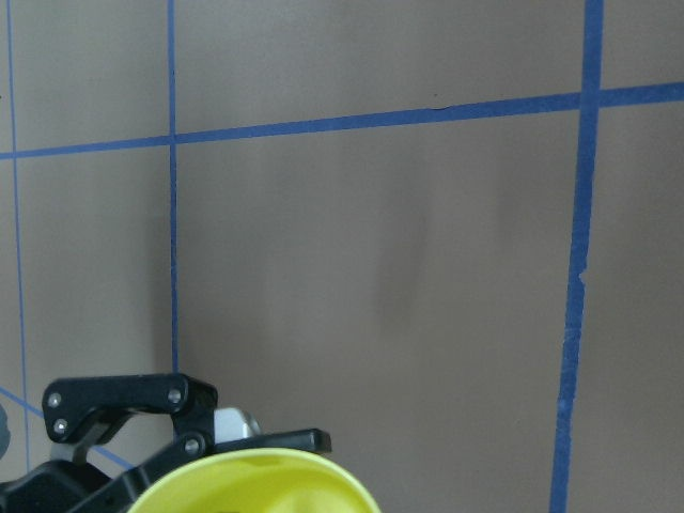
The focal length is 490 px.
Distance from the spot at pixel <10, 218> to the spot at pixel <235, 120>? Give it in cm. ~52.8cm
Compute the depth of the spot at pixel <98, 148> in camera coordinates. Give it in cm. ~60.3cm
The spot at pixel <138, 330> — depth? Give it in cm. ~58.3cm
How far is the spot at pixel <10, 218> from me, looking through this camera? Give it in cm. ~77.2cm
